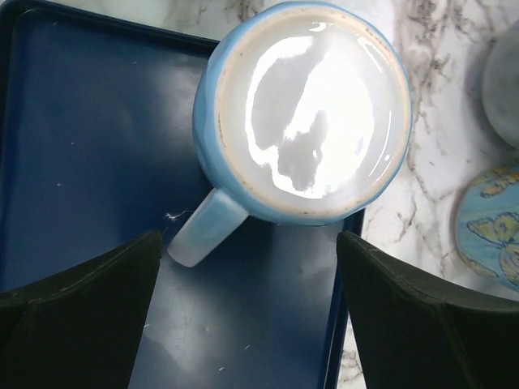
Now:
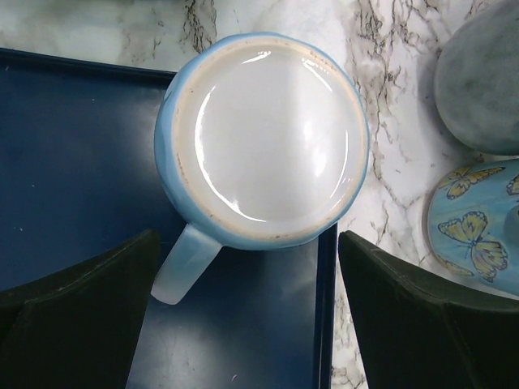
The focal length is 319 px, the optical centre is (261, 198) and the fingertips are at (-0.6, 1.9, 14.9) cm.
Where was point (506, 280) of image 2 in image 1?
out of view
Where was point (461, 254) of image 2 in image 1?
[487, 253]
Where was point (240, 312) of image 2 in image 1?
[258, 286]
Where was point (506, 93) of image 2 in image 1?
out of view
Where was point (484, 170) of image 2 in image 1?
out of view
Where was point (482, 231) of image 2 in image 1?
[514, 233]
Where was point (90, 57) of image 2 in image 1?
[136, 18]
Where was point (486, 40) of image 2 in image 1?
out of view
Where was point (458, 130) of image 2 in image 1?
[503, 126]
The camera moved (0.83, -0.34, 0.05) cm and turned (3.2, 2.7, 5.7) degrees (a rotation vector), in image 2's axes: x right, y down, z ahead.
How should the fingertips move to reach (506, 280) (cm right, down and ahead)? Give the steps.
In image 1: out of view, so can't triangulate
Estimated depth: about 17.9 cm
Right of the camera: about 14.0 cm
Down from the camera: about 4.7 cm
Offset = (right, down, depth) - fingertips = (14.0, 4.7, 17.9) - (-0.6, 1.9, 14.9) = (14.6, 2.8, 3.0) cm
Between the fingers? no
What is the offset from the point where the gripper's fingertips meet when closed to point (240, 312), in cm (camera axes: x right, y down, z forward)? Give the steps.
In image 1: (258, 286)
Lens distortion: small
Corrected for the turn = (258, 286) rotated by (-3.2, -2.7, -5.7) degrees = (253, 306)
Shift in x = 253 - 240 = 13 px
Pixels from centre = 253 - 261 = -8 px
Depth = (focal length * move right - pixels from centre * move ahead) / shift = (319 * 0.83 - (-8) * 0.05) / 13 = (264.77 - (-0.4)) / 13 = 265.17 / 13 = 20.4 cm
Right of the camera = (x - centre x) * depth / focal length = (240 - 261) * 20.4 / 319 = -1.3 cm
Down from the camera = (y - centre y) * depth / focal length = (312 - 198) * 20.4 / 319 = 7.3 cm
Offset = (right, down, depth) - fingertips = (-1.3, 7.3, 20.4) - (-0.6, 1.9, 14.9) = (-0.7, 5.4, 5.5) cm
Between the fingers? no
